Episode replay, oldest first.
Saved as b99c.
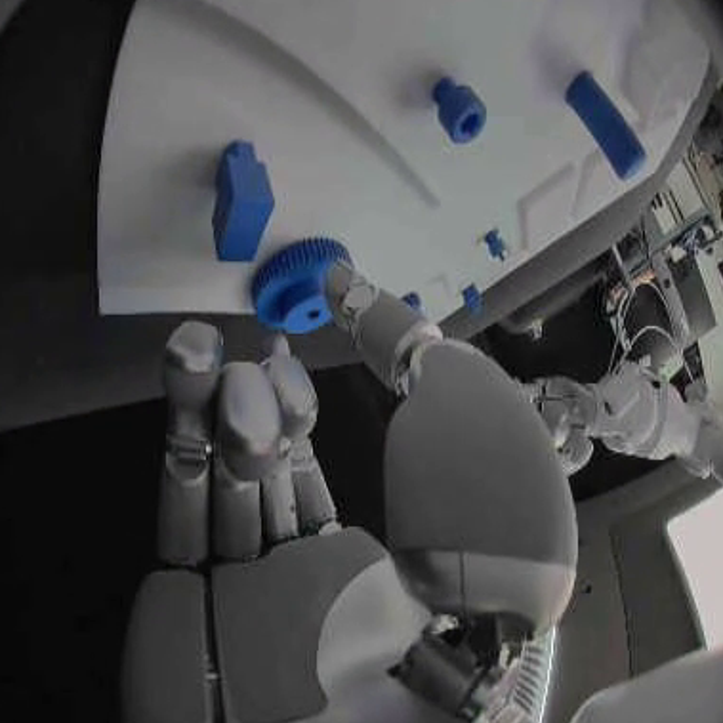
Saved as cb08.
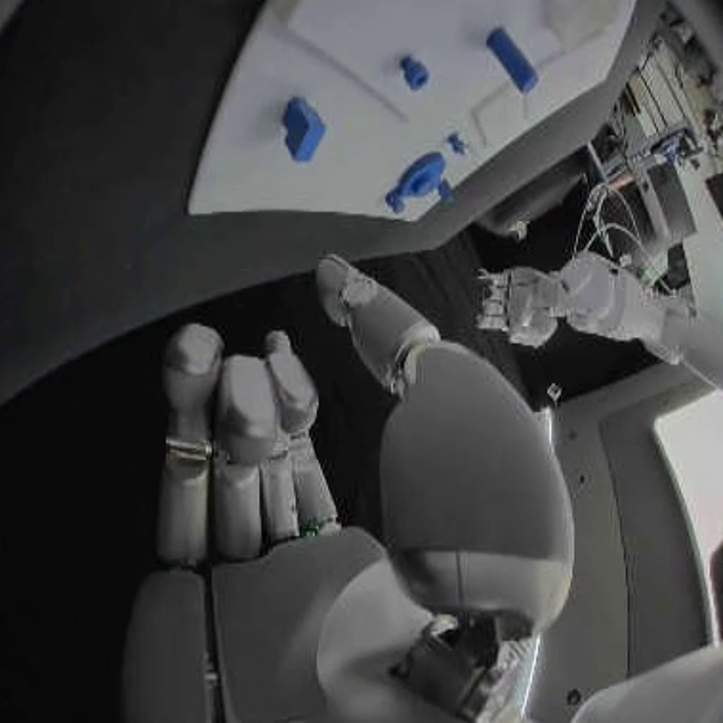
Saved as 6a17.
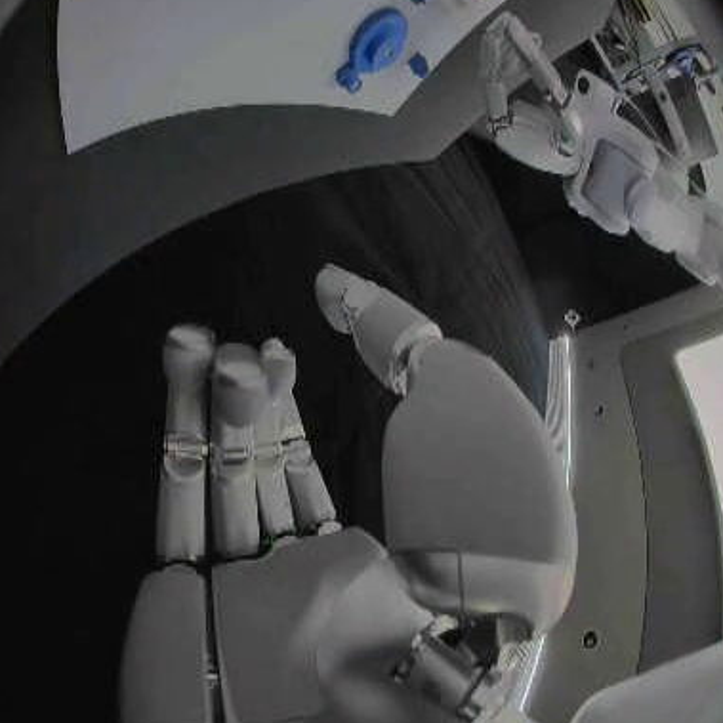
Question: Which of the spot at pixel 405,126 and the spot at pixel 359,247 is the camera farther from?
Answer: the spot at pixel 359,247

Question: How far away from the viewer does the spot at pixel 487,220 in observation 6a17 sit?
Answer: 197.7 cm

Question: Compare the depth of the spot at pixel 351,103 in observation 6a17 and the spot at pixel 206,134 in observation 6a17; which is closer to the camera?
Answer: the spot at pixel 206,134 in observation 6a17

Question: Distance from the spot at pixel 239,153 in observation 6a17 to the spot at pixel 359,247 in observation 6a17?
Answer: 71.1 cm

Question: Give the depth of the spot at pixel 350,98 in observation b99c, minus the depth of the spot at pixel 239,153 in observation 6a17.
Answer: -15.5 cm

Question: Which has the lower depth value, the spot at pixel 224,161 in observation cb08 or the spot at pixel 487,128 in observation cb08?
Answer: the spot at pixel 224,161 in observation cb08

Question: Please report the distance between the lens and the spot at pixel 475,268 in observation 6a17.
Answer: 160.5 cm

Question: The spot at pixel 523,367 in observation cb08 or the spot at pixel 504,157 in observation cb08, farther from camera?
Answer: the spot at pixel 523,367 in observation cb08

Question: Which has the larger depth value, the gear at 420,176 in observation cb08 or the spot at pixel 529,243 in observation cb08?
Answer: the spot at pixel 529,243 in observation cb08

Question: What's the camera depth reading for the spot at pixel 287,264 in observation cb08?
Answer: 33.1 cm

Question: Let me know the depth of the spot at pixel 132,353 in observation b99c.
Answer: 12.7 cm

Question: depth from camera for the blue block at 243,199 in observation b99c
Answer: 5.7 cm

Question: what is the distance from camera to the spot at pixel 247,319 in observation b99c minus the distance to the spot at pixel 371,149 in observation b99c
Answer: 7.5 cm

